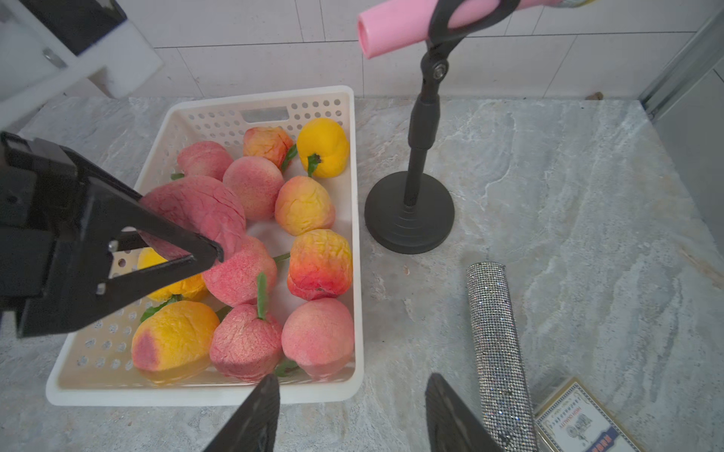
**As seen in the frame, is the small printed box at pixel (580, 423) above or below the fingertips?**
The small printed box at pixel (580, 423) appears below the fingertips in the frame.

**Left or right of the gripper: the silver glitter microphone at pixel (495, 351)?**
Going by the photo, right.

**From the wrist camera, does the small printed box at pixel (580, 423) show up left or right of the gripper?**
Right, as far as I can tell.

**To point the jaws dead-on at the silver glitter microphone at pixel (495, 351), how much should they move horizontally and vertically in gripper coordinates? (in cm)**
It's 12.8 centimeters right and 9.8 centimeters down in the gripper's frame.

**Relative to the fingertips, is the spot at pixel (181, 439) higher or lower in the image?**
The spot at pixel (181, 439) is lower in the image.

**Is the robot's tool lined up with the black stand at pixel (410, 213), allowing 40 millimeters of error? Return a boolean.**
False

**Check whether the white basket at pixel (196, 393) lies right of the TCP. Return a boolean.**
False

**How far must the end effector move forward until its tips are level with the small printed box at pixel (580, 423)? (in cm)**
6.5 centimeters more.

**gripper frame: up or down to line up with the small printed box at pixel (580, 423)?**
In the gripper's own frame, the vertical direction toward the small printed box at pixel (580, 423) is down.

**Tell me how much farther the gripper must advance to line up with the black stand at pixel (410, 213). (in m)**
Roughly 0.235 meters ahead of the tips.

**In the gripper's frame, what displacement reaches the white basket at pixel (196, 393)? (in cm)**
Using the gripper's own axes, the move from the fingertips to the white basket at pixel (196, 393) is 11.7 centimeters left, 9.4 centimeters down and 5.8 centimeters forward.

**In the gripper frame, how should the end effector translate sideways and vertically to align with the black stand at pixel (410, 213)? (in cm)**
To center the black stand at pixel (410, 213) on the tool axis, the gripper moves 7.1 centimeters right and 2.8 centimeters down.

